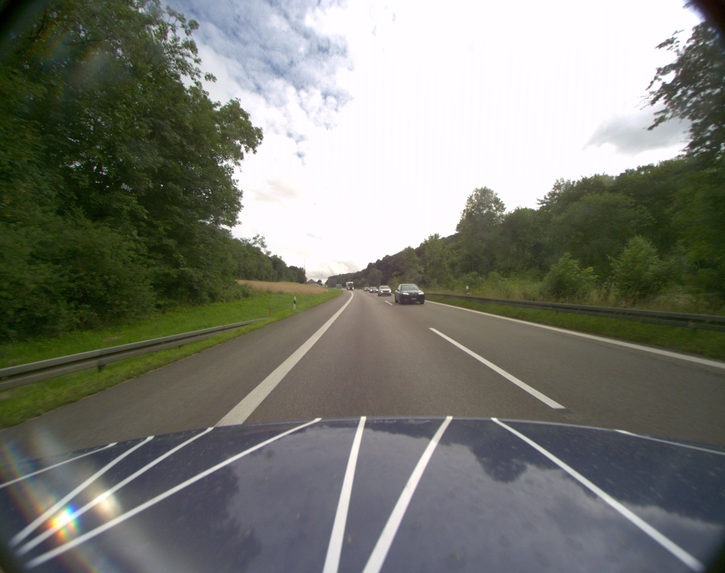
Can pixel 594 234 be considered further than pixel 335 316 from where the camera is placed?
Yes

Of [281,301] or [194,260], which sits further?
[281,301]

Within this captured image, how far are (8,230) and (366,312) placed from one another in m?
13.9

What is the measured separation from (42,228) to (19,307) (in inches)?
117

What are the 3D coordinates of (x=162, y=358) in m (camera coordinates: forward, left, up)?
(6.17, 4.87, -1.67)

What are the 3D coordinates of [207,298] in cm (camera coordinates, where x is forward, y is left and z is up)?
(1626, 1001, -56)

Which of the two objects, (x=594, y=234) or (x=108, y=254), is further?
(x=594, y=234)

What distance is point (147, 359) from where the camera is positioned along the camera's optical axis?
567 centimetres

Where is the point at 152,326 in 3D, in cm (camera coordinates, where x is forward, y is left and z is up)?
(1036, 863, -149)

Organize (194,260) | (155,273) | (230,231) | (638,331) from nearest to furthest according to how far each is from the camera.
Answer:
(638,331)
(155,273)
(194,260)
(230,231)

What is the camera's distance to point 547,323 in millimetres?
9331

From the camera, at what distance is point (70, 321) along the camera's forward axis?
7.48 metres

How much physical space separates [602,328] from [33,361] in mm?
15094

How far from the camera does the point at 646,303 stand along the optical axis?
10.1 m

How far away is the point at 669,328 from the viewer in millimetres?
5923

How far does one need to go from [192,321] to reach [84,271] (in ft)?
14.2

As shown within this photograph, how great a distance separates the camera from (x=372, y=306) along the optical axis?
20015 mm

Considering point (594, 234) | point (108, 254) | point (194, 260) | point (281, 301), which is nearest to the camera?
point (108, 254)

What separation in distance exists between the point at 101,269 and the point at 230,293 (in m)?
10.8

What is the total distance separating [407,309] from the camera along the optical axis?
17.0 meters

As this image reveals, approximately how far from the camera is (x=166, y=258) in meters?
12.9

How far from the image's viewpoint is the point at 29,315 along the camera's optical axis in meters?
6.55

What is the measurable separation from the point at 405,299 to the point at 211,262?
15.4 metres
